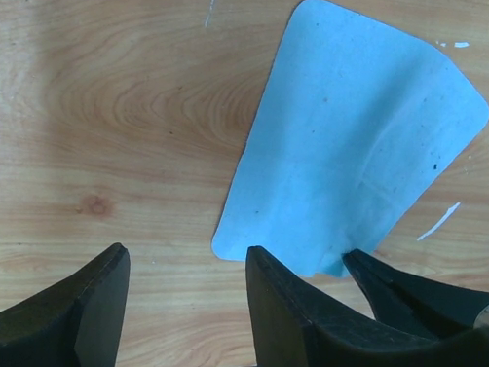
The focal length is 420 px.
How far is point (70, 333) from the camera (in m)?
0.077
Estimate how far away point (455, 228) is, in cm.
26.6
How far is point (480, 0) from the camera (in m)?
0.201
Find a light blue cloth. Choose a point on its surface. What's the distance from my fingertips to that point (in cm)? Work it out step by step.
Where the fingertips would meet: pixel (187, 252), depth ≈ 14.9 cm
Light blue cloth: pixel (372, 112), depth ≈ 21.4 cm
Ahead = object depth - fingertip depth = 21.4 - 14.9 = 6.5 cm
Right of the fingertips ≈ 9.4 cm
Down from the fingertips ≈ -6.3 cm
Straight-line distance = sqrt(ahead^2 + right^2 + down^2) = sqrt(6.5^2 + 9.4^2 + (-6.3)^2) = 13.0 cm
